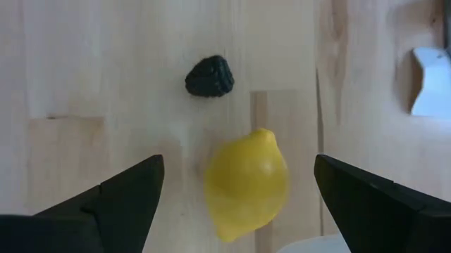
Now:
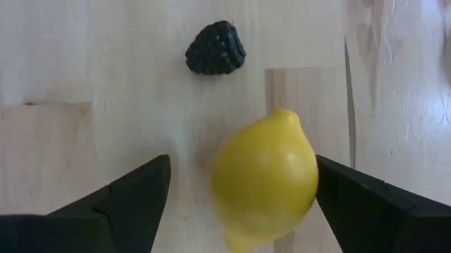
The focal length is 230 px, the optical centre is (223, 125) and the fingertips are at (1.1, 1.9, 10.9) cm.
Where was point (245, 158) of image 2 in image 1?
[232, 167]
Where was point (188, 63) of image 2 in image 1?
[187, 87]
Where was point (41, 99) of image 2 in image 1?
[62, 113]
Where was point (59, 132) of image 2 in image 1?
[77, 141]
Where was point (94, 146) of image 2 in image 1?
[107, 152]
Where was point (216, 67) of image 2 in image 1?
[210, 92]
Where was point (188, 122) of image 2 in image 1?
[186, 133]
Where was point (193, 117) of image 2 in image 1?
[190, 129]
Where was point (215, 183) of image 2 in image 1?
[209, 185]
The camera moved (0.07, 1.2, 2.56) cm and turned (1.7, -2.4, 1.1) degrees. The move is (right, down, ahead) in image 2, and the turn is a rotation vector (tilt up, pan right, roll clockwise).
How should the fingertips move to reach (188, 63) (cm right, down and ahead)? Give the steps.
Match in image 1: (187, 87)
Lens distortion: small
Without the rotation = (187, 87) rotated by (-1.7, 2.4, -1.1) degrees = (196, 95)
Shift in y = 95 − 63 = 32 px
Pixels from centre = 95 − 125 = -30 px
Depth = (focal length × move down − pixels from centre × move ahead) / shift = (230 × 1.2 − (-30) × 2.56) / 32 = (276 − (-76.8)) / 32 = 352.8 / 32 = 11.0 cm
Right of the camera = (x − centre x) × depth / focal length = (188 − 223) × 11.0 / 230 = -1.7 cm
Down from the camera = (y − centre y) × depth / focal length = (63 − 125) × 11.0 / 230 = -3.0 cm
From the fingertips = (right, down, depth) − fingertips = (-1.7, -3.0, 11.0) − (1.1, 1.9, 10.9) = (-2.8, -4.9, 0.1) cm
Between the fingers? no
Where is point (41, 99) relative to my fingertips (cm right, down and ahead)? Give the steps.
Match in image 1: (62, 113)
Lens distortion: small
Without the rotation = (62, 113) rotated by (-1.7, 2.4, -1.1) degrees = (76, 123)
Shift in x = 76 − 41 = 35 px
Pixels from centre = 76 − 223 = -147 px
Depth = (focal length × move right − pixels from centre × move ahead) / shift = (230 × 0.07 − (-147) × 2.56) / 35 = (16.1 − (-376.32)) / 35 = 392.42 / 35 = 11.2 cm
Right of the camera = (x − centre x) × depth / focal length = (41 − 223) × 11.2 / 230 = -8.9 cm
Down from the camera = (y − centre y) × depth / focal length = (99 − 125) × 11.2 / 230 = -1.3 cm
From the fingertips = (right, down, depth) − fingertips = (-8.9, -1.3, 11.2) − (1.1, 1.9, 10.9) = (-10.0, -3.2, 0.3) cm
Between the fingers? no
